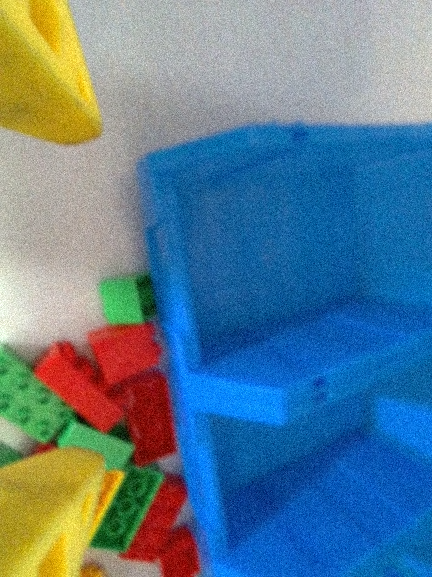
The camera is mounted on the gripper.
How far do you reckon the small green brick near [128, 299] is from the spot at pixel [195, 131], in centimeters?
14.2
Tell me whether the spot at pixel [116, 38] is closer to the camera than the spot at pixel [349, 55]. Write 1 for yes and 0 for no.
1
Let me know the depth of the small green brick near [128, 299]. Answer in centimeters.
24.3
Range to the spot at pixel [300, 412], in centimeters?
21.0
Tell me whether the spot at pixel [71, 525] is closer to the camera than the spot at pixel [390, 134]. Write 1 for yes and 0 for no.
1
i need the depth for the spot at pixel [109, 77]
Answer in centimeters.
24.4
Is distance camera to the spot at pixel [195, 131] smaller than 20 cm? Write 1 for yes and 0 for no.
0
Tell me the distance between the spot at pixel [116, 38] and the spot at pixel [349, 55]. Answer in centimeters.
22.1
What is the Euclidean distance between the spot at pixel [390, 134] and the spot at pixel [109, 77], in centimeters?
19.3
